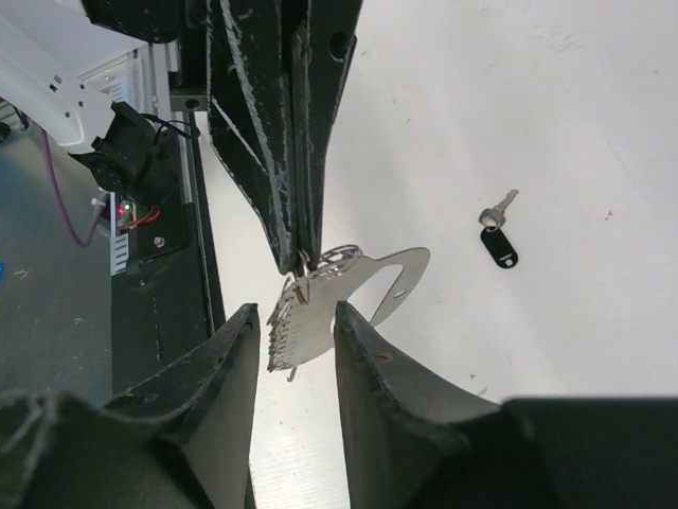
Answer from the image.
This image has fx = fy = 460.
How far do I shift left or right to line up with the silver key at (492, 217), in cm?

19.8 cm right

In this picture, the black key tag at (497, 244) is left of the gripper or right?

right

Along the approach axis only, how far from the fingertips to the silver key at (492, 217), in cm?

25.0 cm

